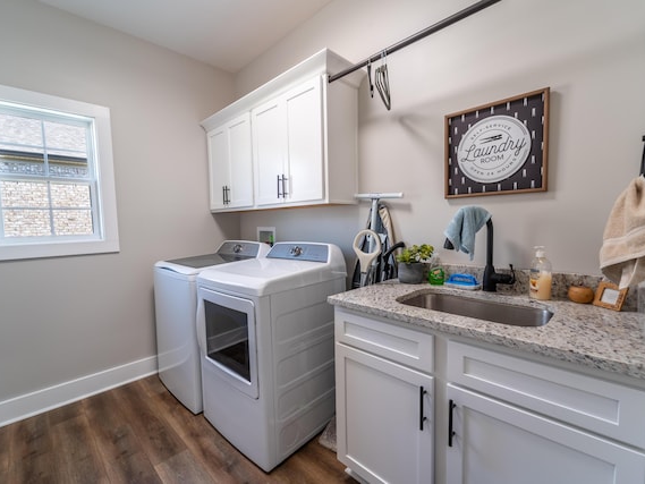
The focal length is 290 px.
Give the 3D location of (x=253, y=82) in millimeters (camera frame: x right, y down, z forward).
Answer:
(-681, -1555, 2762)

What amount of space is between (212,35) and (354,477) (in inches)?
126

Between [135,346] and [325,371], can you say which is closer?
[325,371]

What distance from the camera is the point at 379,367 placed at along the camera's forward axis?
47.9 inches

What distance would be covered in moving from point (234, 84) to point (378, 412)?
320 cm

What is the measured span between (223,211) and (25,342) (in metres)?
1.69

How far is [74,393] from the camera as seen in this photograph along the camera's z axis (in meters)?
2.08

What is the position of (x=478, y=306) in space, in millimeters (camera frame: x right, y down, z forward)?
(735, 305, 1381)

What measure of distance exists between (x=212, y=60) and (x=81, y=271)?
2.20 m

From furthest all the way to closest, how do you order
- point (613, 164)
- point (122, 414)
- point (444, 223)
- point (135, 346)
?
point (135, 346) → point (122, 414) → point (444, 223) → point (613, 164)

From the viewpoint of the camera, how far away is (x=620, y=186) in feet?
3.82

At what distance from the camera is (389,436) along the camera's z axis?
1.21 meters

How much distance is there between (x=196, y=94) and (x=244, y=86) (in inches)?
18.7

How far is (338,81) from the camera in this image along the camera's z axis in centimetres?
180

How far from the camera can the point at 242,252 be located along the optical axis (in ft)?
8.12

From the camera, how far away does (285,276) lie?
5.03 ft

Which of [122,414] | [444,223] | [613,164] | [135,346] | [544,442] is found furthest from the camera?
[135,346]

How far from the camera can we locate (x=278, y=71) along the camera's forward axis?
8.19ft

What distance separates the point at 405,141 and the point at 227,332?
157 cm

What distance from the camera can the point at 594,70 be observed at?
3.89ft

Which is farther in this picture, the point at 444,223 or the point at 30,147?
the point at 30,147

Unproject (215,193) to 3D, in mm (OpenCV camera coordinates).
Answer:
(-1052, -478, 2768)

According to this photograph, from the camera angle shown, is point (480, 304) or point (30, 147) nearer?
point (480, 304)
